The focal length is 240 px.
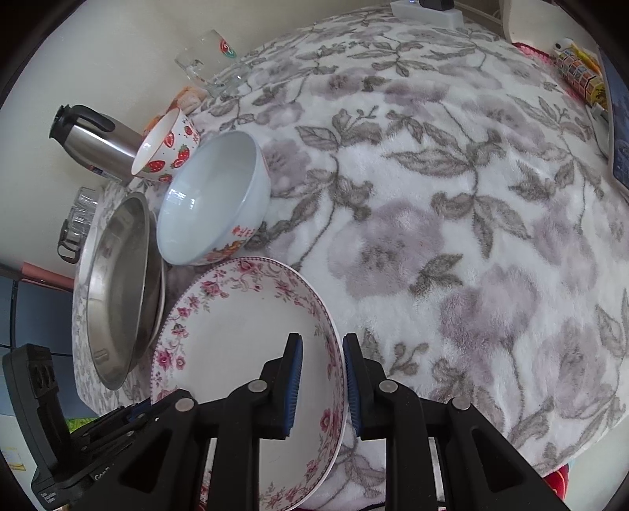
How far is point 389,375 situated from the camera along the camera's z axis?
13.3cm

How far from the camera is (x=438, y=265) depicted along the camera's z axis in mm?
134

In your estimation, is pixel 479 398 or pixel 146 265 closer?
pixel 479 398

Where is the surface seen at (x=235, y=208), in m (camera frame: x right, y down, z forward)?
(-0.070, -0.058, 0.188)

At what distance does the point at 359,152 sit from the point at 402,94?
8.3 centimetres

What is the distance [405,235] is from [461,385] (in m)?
0.10

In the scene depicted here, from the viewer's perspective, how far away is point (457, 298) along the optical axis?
0.413 feet

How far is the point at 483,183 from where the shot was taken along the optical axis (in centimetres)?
12.8

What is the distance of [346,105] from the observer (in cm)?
18.5

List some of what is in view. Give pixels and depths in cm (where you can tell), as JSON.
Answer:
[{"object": "glass mug", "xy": [212, 63]}, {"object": "pale blue bowl", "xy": [212, 201], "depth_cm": 19.6}, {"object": "strawberry bowl", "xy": [169, 147], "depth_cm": 22.6}, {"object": "flowered tablecloth", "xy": [433, 197], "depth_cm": 14.2}, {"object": "large steel basin", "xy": [118, 291], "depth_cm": 24.9}]

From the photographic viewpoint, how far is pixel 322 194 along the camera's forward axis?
176mm

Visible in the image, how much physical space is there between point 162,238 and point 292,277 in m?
0.13

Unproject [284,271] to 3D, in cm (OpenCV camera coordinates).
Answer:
(-2.2, -0.3, 14.7)

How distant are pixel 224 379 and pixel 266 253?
10.8 centimetres

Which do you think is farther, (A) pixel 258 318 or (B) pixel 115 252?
(B) pixel 115 252

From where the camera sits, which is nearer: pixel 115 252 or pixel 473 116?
pixel 473 116

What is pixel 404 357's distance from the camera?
13.2 cm

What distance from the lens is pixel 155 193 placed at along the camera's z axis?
0.30 m
